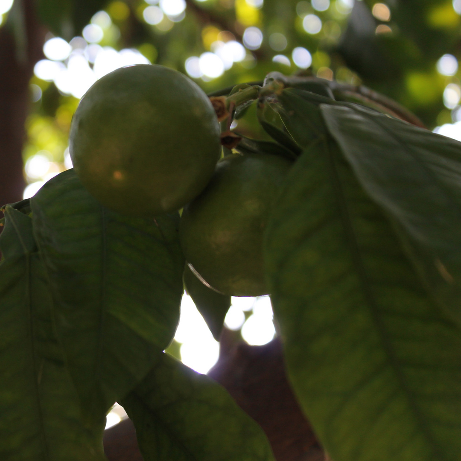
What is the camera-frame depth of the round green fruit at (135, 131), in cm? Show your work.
Edge pixels: (144, 64), (144, 216)
Actual size across the line of sight ≈ 4.5 cm
Apparent size = 216 - 64 = 152 px
Focal length ≈ 1180 px
Depth = focal length × actual size / apparent size = 1180 × 4.5 / 152 = 34.9 cm
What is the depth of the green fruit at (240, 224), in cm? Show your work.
Edge pixels: (238, 153), (238, 296)
Actual size across the line of sight ≈ 4.4 cm
Apparent size = 296 - 153 = 143 px
Depth = focal length × actual size / apparent size = 1180 × 4.4 / 143 = 36.3 cm
